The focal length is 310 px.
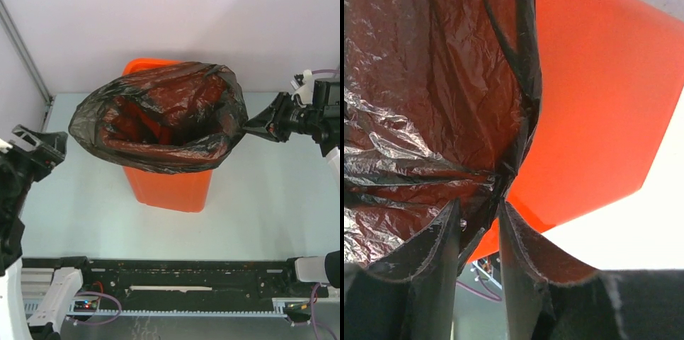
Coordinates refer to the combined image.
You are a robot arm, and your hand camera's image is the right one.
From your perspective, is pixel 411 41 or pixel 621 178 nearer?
pixel 411 41

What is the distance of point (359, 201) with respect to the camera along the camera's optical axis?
0.471 feet

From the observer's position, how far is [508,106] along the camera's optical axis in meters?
0.139

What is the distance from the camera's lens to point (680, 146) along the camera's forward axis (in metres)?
0.396

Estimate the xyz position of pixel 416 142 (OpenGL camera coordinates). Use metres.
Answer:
(-0.043, 0.012, -0.131)

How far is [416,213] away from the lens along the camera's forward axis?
0.483 feet

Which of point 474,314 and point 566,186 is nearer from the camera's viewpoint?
point 566,186

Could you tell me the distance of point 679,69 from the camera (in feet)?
1.188

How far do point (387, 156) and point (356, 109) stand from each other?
0.024 meters

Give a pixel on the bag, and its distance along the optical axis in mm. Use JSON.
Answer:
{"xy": [391, 106], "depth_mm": 124}

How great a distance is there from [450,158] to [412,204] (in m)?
0.032

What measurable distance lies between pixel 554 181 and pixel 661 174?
19.7 cm

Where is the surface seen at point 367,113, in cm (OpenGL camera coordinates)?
(-6.2, 2.4, -12.4)

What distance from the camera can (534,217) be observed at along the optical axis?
300 millimetres

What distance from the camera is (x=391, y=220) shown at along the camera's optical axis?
0.147m

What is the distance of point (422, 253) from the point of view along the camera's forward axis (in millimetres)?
80

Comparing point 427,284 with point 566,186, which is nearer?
point 427,284

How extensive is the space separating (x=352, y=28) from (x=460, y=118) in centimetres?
5.6

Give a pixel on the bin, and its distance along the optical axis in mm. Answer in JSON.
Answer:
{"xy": [604, 106], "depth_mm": 293}
